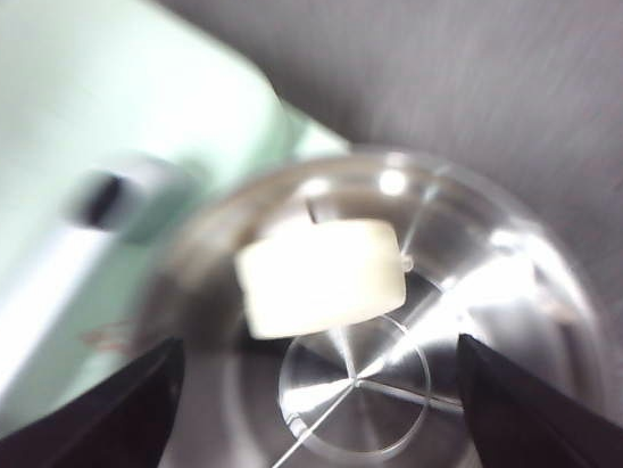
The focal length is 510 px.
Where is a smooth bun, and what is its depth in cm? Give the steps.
Position in the image: (322, 277)
Edge pixels: (244, 293), (402, 258)
Size in pixels = √((402 − 244)² + (293 − 258)²) = 162 px
Physical size ≈ 5.6 cm
Depth = focal length × physical size ÷ size in pixels = 510 × 5.6 ÷ 162 = 17.6 cm
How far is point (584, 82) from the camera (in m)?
0.307
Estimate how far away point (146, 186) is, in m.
0.188
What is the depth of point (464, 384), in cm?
11.5
